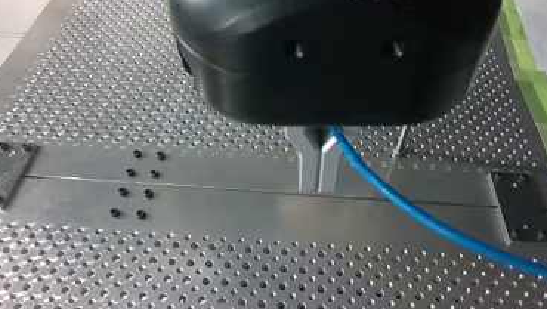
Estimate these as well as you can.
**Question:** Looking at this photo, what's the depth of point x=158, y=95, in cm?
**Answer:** 65.8 cm

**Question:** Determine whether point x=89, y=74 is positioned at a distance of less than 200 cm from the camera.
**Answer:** yes

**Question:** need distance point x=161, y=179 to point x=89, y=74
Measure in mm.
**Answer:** 244 mm

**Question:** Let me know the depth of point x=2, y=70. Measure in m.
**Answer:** 0.691 m

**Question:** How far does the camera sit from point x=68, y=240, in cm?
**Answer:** 50.0 cm

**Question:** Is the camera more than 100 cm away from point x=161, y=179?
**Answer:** no

